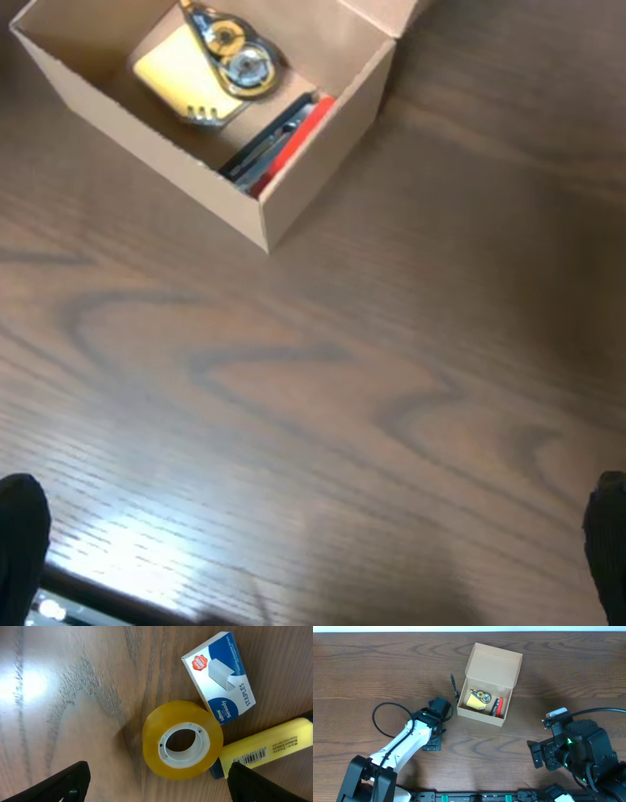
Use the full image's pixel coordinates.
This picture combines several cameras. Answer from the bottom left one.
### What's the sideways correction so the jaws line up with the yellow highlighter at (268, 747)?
right: 85 millimetres

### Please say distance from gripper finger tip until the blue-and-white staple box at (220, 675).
69 millimetres

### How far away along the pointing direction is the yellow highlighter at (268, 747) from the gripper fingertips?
26 millimetres

